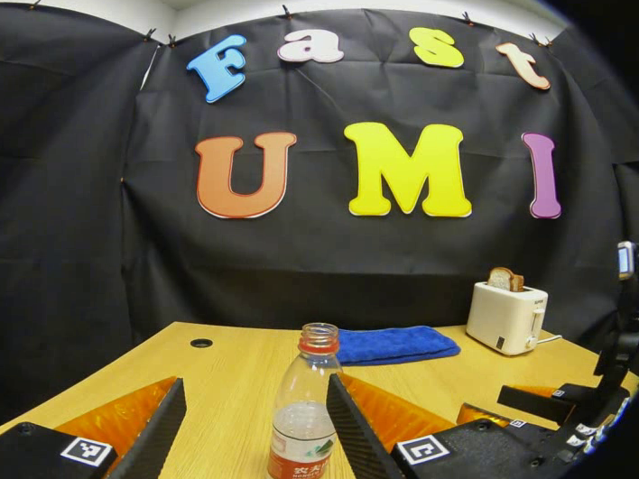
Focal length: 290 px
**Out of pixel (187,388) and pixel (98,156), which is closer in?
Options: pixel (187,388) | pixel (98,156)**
pixel (187,388)

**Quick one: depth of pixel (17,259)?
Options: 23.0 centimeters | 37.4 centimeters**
37.4 centimeters

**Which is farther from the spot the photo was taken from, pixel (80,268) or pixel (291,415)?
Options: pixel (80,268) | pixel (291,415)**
pixel (80,268)

